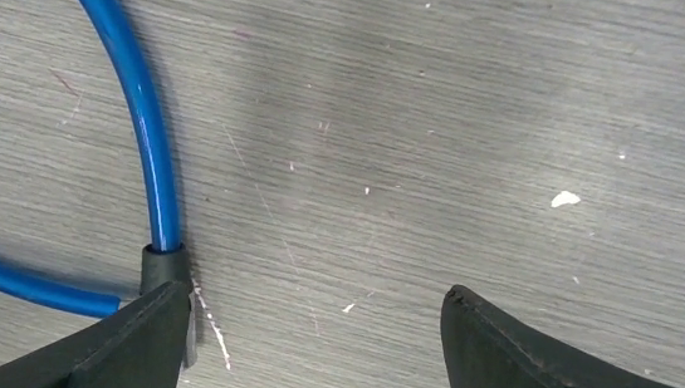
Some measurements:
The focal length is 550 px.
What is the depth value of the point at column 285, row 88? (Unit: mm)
About 232 millimeters.

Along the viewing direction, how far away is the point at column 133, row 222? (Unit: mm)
Approximately 256 millimeters.

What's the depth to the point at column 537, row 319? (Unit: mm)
Roughly 246 millimeters from the viewpoint.

